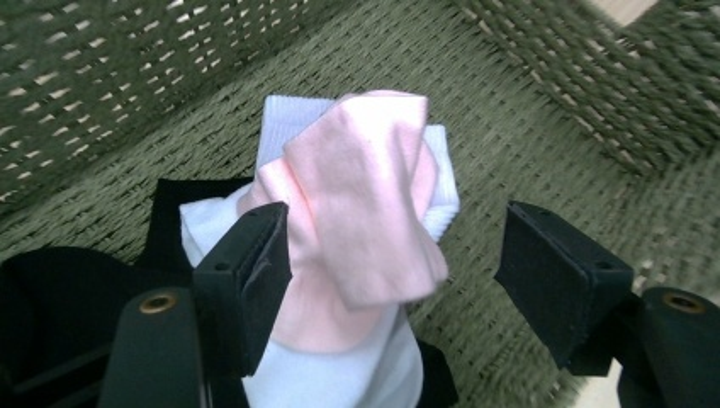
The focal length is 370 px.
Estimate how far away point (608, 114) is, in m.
0.26
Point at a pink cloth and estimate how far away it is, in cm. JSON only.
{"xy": [354, 174], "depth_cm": 14.4}
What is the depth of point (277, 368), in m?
0.16
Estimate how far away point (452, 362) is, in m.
0.21
